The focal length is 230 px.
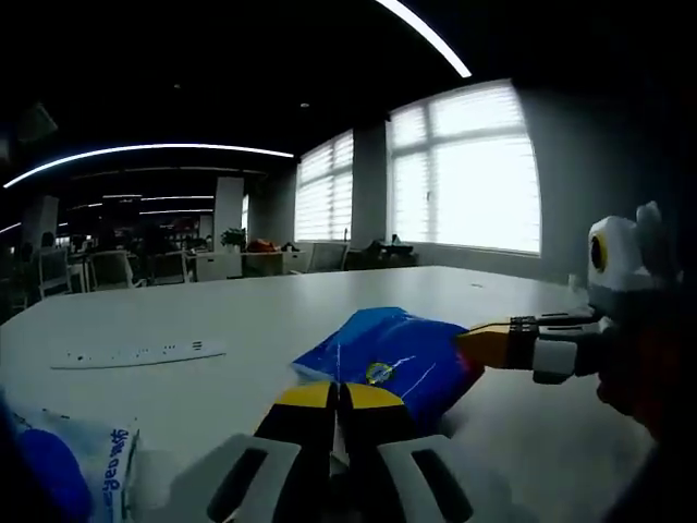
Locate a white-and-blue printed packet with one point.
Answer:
[93, 463]

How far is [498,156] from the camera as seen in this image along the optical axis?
1579 millimetres

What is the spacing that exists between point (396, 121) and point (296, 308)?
9.853 feet

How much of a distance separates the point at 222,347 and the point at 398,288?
0.574 m

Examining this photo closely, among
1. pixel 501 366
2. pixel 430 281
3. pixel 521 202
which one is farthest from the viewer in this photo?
pixel 521 202

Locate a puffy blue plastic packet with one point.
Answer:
[398,360]

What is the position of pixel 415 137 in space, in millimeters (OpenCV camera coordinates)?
(833, -1644, 2310)

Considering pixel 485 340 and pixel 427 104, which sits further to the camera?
pixel 427 104

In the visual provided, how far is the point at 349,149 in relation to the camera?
130.87 inches

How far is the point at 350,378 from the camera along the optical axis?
0.422ft

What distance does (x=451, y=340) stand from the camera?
160 mm

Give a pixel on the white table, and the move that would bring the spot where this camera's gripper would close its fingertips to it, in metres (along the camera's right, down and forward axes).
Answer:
(272,311), offset (-0.147, 0.022, 0.330)

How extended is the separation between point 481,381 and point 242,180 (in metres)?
6.175

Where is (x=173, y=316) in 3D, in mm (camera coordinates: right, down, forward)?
(-343, 81, 362)

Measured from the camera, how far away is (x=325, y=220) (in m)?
3.932

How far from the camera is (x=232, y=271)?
290.1 centimetres

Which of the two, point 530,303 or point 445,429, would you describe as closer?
point 445,429

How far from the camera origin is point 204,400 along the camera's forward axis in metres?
0.162

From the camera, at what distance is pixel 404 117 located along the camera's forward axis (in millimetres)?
2375

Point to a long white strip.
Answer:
[142, 352]

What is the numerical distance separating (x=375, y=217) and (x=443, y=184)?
3.401 feet
